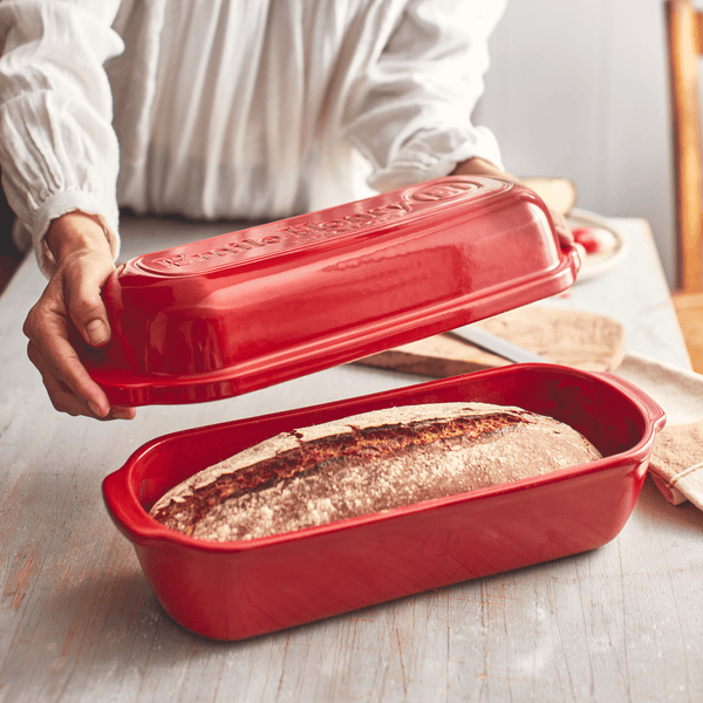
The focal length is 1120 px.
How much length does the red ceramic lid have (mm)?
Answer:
321 mm
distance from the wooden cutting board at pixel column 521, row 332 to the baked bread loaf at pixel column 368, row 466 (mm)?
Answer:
398 mm
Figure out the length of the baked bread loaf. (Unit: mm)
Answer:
291 mm
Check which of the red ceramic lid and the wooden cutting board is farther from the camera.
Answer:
the wooden cutting board
